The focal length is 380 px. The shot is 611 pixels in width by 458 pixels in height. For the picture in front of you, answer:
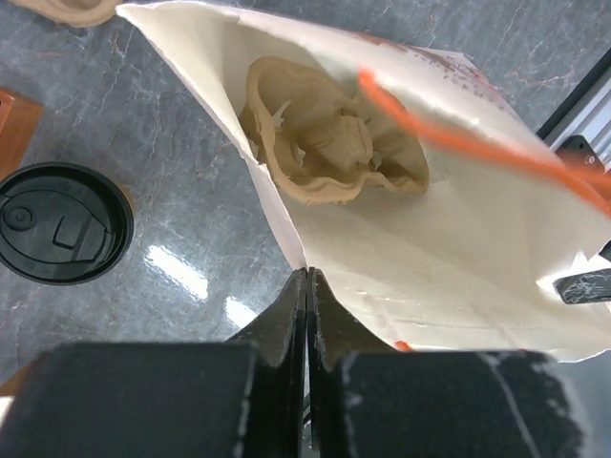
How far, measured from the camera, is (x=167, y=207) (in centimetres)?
36.3

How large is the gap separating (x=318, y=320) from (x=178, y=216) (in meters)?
0.306

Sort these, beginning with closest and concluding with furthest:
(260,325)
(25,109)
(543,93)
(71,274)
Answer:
1. (260,325)
2. (71,274)
3. (25,109)
4. (543,93)

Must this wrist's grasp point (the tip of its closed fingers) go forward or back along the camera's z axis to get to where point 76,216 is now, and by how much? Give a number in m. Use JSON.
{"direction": "forward", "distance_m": 0.102}

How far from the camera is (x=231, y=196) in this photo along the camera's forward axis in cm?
37.6

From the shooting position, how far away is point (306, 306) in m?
0.105

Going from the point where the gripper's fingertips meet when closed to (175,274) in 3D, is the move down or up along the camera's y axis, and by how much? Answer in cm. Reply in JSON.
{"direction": "down", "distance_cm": 2.6}

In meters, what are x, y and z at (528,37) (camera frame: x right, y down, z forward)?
(0.248, -0.220, 0.422)

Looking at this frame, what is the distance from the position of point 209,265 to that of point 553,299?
0.296 m

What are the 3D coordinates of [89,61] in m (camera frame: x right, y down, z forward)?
(-0.196, -0.149, 0.326)

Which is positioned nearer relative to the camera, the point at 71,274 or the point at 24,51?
the point at 71,274

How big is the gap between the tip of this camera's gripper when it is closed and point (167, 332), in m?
0.291

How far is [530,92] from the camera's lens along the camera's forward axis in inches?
17.14

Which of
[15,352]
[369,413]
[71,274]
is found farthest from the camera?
[15,352]

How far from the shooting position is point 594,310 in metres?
0.227

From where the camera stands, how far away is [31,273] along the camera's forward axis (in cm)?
24.9

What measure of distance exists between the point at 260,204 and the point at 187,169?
3.08 inches

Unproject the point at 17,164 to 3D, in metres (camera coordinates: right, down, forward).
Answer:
(-0.257, -0.058, 0.325)

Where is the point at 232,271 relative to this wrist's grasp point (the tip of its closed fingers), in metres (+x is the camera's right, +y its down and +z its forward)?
(-0.080, 0.024, 0.240)

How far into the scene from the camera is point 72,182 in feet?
0.812

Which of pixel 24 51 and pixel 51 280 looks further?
pixel 24 51

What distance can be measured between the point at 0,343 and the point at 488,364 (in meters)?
0.452

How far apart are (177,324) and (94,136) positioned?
19.8cm

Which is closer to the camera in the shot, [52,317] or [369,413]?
[369,413]

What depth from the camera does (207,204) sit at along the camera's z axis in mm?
372

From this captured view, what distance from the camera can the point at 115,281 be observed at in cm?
36.4

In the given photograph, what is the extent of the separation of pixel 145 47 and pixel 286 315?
1.102 feet
